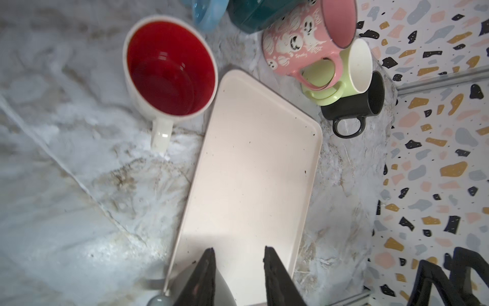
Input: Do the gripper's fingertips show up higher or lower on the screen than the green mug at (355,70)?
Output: lower
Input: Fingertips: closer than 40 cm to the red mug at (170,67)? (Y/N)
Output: Y
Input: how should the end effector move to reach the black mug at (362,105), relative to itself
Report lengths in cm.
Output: 24 cm to the right, then 3 cm up, then 28 cm forward
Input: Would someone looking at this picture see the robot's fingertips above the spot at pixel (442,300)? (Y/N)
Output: Y
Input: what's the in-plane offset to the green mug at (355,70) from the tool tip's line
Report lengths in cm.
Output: 22 cm to the right, then 8 cm up
